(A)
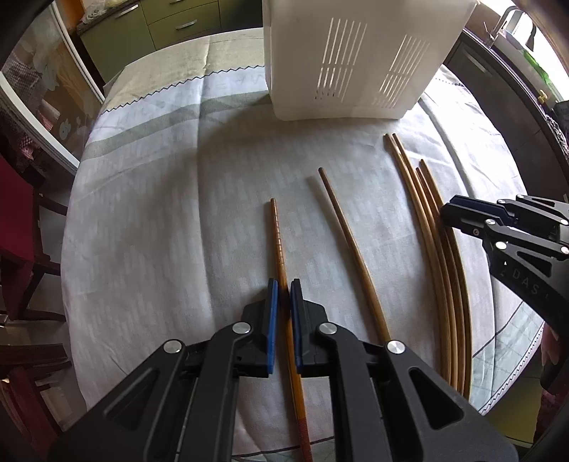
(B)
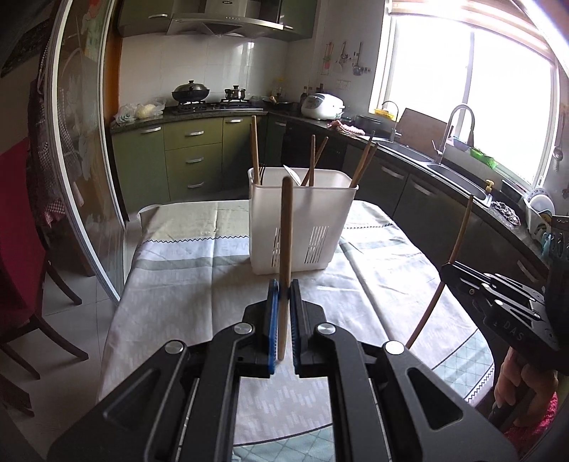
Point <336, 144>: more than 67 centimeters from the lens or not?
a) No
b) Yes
b
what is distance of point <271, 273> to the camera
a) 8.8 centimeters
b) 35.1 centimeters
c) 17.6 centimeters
b
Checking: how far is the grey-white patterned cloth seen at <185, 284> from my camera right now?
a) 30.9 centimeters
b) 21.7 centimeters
a
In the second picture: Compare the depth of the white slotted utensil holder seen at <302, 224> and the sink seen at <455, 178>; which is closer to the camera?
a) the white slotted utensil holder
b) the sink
a
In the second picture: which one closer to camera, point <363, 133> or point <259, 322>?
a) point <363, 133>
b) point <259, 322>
b
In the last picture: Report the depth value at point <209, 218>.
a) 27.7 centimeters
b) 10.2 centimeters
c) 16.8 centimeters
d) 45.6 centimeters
d
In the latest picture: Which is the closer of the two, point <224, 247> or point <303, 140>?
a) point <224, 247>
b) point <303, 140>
a
